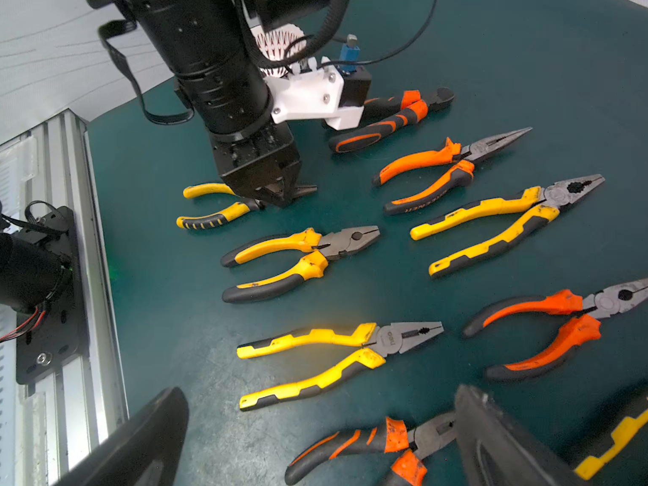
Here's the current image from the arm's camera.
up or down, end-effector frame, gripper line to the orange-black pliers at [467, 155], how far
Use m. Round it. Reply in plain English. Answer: The gripper's vertical error to the orange-black pliers at [467, 155], expressed in its own frame, is 0.03 metres up.
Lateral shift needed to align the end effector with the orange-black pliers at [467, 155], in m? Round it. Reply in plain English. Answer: Measured sideways from the fingers, the position of the orange-black pliers at [467, 155] is 0.16 metres to the right.
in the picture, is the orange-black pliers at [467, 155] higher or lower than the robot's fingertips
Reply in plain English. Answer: The orange-black pliers at [467, 155] is higher in the picture.
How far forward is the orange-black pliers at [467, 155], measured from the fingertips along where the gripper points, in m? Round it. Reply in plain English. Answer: Only counting the approach direction, the orange-black pliers at [467, 155] are forward of the fingertip plane by 0.25 metres.
